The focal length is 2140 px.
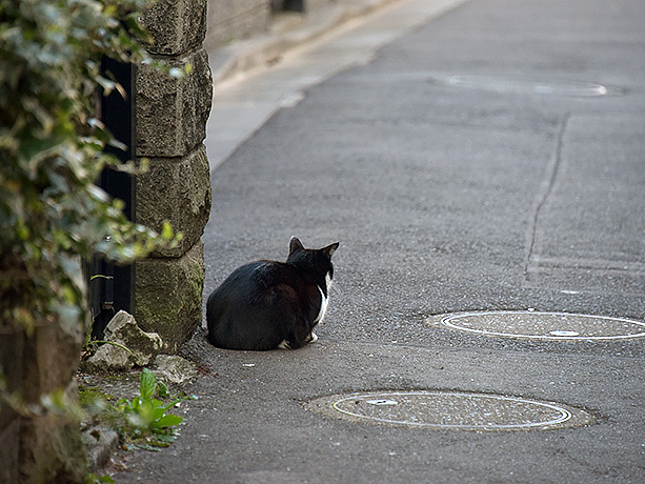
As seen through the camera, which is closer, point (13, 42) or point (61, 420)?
point (13, 42)

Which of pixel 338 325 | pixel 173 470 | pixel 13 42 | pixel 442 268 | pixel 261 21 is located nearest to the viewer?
pixel 13 42

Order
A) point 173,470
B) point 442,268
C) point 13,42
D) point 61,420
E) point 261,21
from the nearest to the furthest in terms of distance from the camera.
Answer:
1. point 13,42
2. point 61,420
3. point 173,470
4. point 442,268
5. point 261,21

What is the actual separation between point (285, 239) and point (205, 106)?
578cm

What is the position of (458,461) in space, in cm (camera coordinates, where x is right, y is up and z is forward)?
(55, -90, 873)

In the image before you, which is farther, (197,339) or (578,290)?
(578,290)

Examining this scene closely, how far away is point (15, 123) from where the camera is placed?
5.33m

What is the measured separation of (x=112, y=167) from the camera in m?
10.0

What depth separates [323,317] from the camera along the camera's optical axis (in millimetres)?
12516

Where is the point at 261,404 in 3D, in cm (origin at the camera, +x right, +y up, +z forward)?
(-28, -75, 990)

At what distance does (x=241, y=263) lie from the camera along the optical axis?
15.5 m

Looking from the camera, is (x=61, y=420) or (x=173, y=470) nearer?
(x=61, y=420)

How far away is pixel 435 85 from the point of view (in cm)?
3196

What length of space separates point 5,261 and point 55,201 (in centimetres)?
24

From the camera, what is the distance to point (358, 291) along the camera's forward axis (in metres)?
14.5

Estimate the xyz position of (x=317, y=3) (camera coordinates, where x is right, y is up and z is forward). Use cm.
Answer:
(-11, 498, 4469)

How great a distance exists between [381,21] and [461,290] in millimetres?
31911

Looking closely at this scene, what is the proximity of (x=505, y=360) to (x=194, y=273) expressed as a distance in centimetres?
179

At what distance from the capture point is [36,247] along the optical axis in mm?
5714

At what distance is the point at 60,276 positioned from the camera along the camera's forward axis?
19.3 feet

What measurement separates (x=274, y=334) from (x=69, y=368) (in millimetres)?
4215

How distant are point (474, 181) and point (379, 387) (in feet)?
37.4

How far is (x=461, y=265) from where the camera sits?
1603cm
